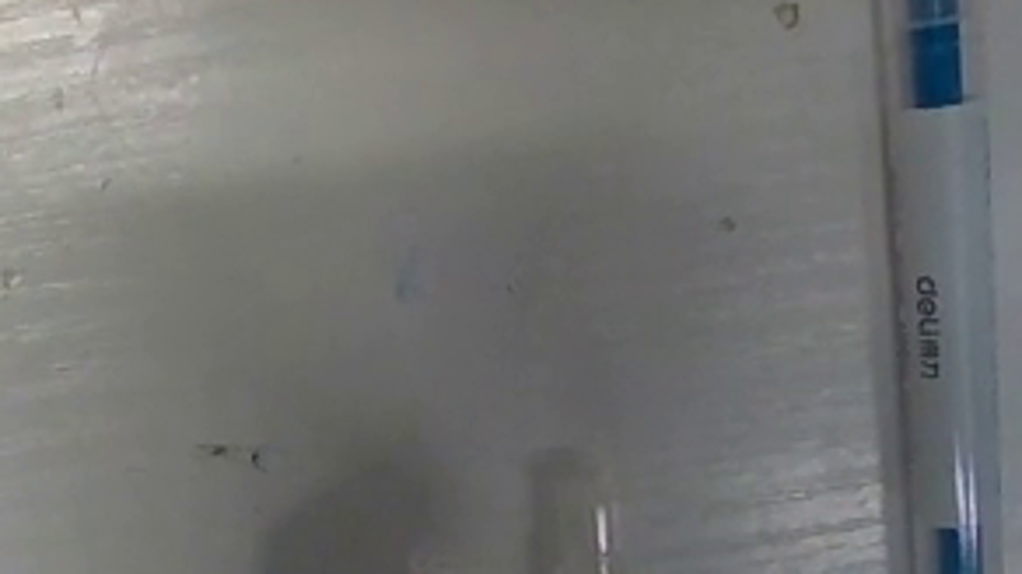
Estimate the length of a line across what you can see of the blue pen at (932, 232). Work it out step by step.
Physical size ≈ 1.1 cm
Endpoints: (894, 234), (989, 231)
Apparent size = √((989 - 894)² + (234 - 231)²) = 95 px
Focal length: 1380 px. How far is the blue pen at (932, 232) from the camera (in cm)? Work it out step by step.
Depth = focal length × physical size / apparent size = 1380 × 1.1 / 95 = 16.0 cm
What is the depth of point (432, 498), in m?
0.162
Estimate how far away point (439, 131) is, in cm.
14.7
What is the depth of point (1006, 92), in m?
0.150
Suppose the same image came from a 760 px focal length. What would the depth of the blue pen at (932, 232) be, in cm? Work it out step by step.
Depth = focal length × physical size / apparent size = 760 × 1.1 / 95 = 8.8 cm
